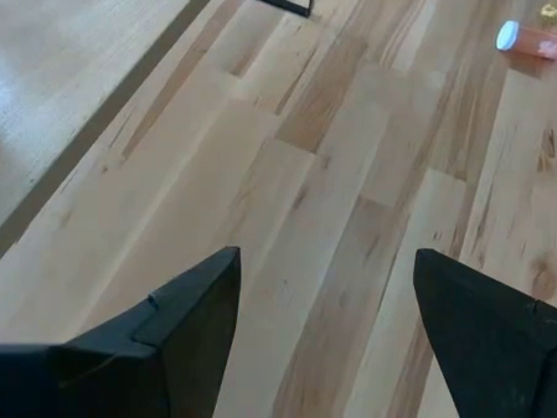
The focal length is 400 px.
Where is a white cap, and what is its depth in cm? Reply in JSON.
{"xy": [507, 35], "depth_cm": 39.2}
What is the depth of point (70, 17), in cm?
18.1
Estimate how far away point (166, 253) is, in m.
0.291
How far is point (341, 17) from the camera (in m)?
0.406
